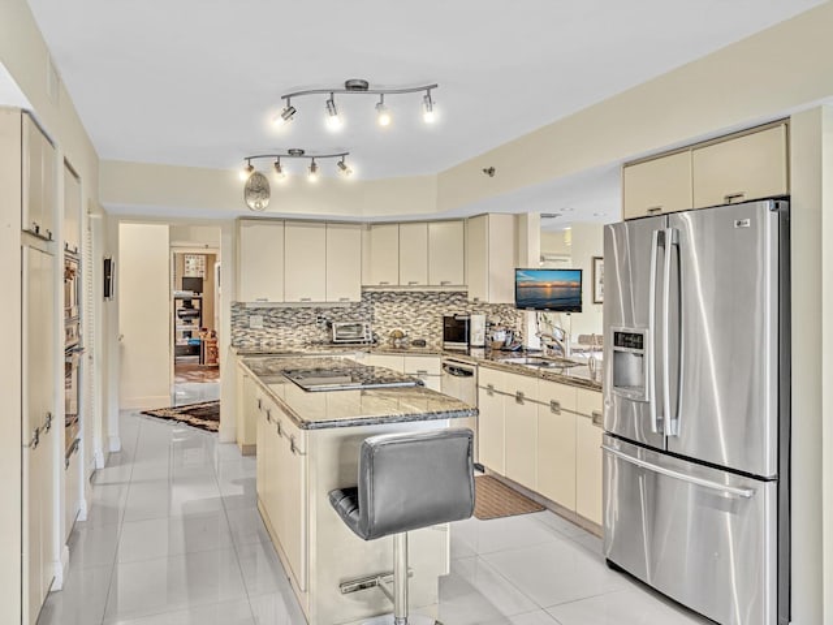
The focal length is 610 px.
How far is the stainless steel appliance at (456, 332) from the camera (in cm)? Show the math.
Endpoints: (456, 314), (456, 348)
Physical span ≈ 33.4 cm
Apparent span = 348 - 314 = 34 px
Distance from the camera = focal length * physical span / apparent span = 610 * 33.4 / 34 = 599.2 cm
